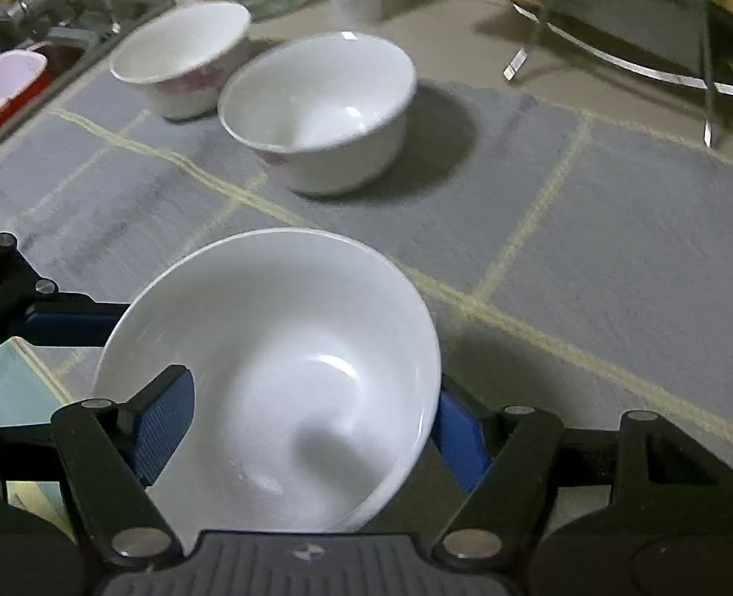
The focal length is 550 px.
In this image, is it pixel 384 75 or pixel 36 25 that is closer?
pixel 384 75

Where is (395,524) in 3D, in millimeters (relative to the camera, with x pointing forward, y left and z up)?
(202, -12, -86)

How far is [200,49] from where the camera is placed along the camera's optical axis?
0.396 m

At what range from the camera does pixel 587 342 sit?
9.18 inches

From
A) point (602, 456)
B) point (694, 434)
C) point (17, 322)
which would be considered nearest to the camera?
point (602, 456)

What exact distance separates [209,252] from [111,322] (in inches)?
1.52

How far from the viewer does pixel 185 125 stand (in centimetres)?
36.9

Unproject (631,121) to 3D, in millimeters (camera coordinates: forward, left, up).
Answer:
(307, -167, 104)

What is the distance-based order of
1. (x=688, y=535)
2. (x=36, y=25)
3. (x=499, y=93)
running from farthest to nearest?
(x=36, y=25)
(x=499, y=93)
(x=688, y=535)

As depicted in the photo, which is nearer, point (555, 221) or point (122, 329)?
point (122, 329)

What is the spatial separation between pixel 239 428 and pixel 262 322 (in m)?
0.035

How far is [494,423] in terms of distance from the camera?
102 millimetres

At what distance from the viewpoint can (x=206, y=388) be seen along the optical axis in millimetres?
171

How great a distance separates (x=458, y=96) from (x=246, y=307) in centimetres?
23.7

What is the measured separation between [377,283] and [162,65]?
1.105ft

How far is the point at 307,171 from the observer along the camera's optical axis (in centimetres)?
27.3

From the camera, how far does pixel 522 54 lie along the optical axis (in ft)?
1.093

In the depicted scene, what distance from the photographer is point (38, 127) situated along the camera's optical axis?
417mm

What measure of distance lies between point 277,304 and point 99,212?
224mm

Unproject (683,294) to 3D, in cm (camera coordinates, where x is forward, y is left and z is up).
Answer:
(23.6, -15.1, -0.2)

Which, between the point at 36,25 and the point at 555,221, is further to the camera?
the point at 36,25

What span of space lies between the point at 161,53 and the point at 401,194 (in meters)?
0.241

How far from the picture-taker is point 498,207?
28.4cm
